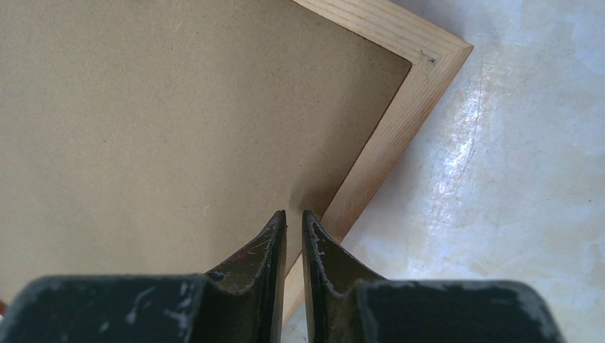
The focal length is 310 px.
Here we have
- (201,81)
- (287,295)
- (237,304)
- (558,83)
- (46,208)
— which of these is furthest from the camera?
(46,208)

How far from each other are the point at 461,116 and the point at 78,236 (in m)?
0.269

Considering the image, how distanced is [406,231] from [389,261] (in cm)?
2.2

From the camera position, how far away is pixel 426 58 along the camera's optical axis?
10.4 centimetres

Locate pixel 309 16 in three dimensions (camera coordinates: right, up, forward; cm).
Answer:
(0.3, 5.9, 11.6)

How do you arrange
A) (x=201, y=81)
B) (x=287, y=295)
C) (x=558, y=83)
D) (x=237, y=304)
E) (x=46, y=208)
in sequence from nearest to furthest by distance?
(x=237, y=304), (x=558, y=83), (x=201, y=81), (x=287, y=295), (x=46, y=208)

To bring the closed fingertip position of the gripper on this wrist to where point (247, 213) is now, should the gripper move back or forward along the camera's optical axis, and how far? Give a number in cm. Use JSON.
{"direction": "forward", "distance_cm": 2.0}

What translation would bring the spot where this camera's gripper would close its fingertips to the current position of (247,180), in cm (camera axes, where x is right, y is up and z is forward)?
(-2.5, 1.7, 1.0)

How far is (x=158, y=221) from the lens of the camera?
0.641ft

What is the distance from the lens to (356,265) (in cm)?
8.3

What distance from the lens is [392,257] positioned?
16.5 cm

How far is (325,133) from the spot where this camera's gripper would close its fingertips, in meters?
0.043

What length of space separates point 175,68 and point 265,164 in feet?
0.202

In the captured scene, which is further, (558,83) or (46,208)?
(46,208)

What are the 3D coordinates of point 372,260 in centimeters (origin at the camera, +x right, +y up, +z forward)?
(3.9, -4.8, 17.0)

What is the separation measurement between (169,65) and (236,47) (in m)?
0.037

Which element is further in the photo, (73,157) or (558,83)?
(73,157)

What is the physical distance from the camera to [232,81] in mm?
138

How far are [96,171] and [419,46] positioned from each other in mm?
196

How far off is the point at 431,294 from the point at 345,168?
10.7 centimetres

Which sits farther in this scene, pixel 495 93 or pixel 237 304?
pixel 495 93

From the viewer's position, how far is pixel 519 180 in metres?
0.128

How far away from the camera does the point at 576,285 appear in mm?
140

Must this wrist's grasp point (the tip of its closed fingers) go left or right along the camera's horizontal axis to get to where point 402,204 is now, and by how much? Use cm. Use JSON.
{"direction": "right", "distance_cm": 5.3}

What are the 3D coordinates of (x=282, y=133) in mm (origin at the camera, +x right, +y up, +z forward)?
(-9, 18, 142)

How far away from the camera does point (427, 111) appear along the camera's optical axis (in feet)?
0.371

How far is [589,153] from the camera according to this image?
11.7 cm
